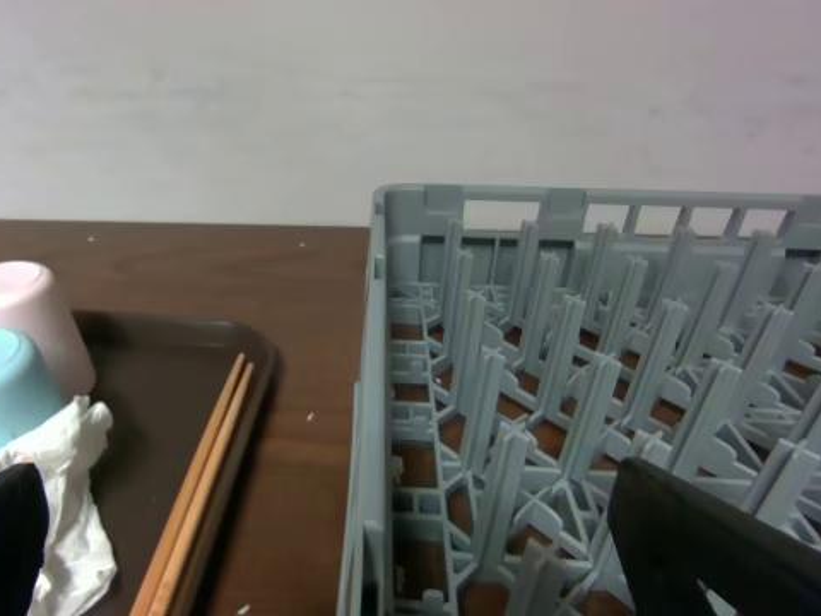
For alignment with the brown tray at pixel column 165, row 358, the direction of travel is left.
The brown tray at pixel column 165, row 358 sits forty centimetres from the camera.
